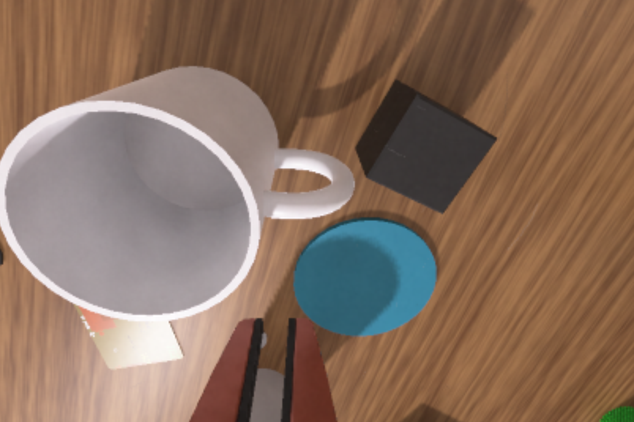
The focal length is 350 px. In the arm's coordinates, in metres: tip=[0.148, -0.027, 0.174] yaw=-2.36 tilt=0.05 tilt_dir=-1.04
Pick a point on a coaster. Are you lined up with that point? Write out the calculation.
Coaster: pixel (365, 276)
Spot straight below the gripper: (291, 177)
Offset right in the image ~ 0.046 m
Offset up in the image ~ -0.068 m
Image right, in the arm's axes = (cos(yaw), sin(yaw)) = (cos(-2.36), sin(-2.36)) = (-0.710, -0.704)
Image up, in the arm's axes = (-sin(yaw), cos(yaw)) = (0.704, -0.710)
Move = offset right * image right + offset up * image up = 0.046 * (-0.710, -0.704) + (-0.068) * (0.704, -0.710) = (-0.081, 0.016) m
Goal = tip + move = (0.148, -0.027) + (-0.081, 0.016) = (0.067, -0.011) m
Distance to move = sqrt((-0.081)**2 + 0.016**2) = 0.083 m
Lined up (within 0.02 m)? 0.083 >= 0.02, so no
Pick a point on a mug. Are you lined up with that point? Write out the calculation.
Mug: pixel (153, 194)
Spot straight below the gripper: (291, 177)
Offset right in the image ~ -0.077 m
Offset up in the image ~ -0.008 m
Image right, in the arm's axes = (cos(yaw), sin(yaw)) = (cos(-2.36), sin(-2.36)) = (-0.710, -0.704)
Image up, in the arm's axes = (-sin(yaw), cos(yaw)) = (0.704, -0.710)
Move = offset right * image right + offset up * image up = -0.077 * (-0.710, -0.704) + (-0.008) * (0.704, -0.710) = (0.049, 0.060) m
Goal = tip + move = (0.148, -0.027) + (0.049, 0.060) = (0.197, 0.033) m
Distance to move = sqrt(0.049**2 + 0.060**2) = 0.077 m
Lined up (within 0.02 m)? 0.077 >= 0.02, so no
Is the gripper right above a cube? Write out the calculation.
Cube: pixel (421, 148)
Spot straight below the gripper: (291, 177)
Offset right in the image ~ 0.059 m
Offset up in the image ~ 0.033 m
Image right, in the arm's axes = (cos(yaw), sin(yaw)) = (cos(-2.36), sin(-2.36)) = (-0.710, -0.704)
Image up, in the arm's axes = (-sin(yaw), cos(yaw)) = (0.704, -0.710)
Move = offset right * image right + offset up * image up = 0.059 * (-0.710, -0.704) + 0.033 * (0.704, -0.710) = (-0.019, -0.065) m
Goal = tip + move = (0.148, -0.027) + (-0.019, -0.065) = (0.129, -0.092) m
Distance to move = sqrt((-0.019)**2 + (-0.065)**2) = 0.068 m
Lined up (within 0.02 m)? 0.068 >= 0.02, so no
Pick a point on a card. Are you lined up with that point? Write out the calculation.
Card: pixel (131, 339)
Spot straight below the gripper: (291, 177)
Offset right in the image ~ -0.111 m
Offset up in the image ~ -0.121 m
Image right, in the arm's axes = (cos(yaw), sin(yaw)) = (cos(-2.36), sin(-2.36)) = (-0.710, -0.704)
Image up, in the arm's axes = (-sin(yaw), cos(yaw)) = (0.704, -0.710)
Move = offset right * image right + offset up * image up = -0.111 * (-0.710, -0.704) + (-0.121) * (0.704, -0.710) = (-0.006, 0.164) m
Goal = tip + move = (0.148, -0.027) + (-0.006, 0.164) = (0.142, 0.137) m
Distance to move = sqrt((-0.006)**2 + 0.164**2) = 0.164 m
Lined up (within 0.02 m)? 0.164 >= 0.02, so no
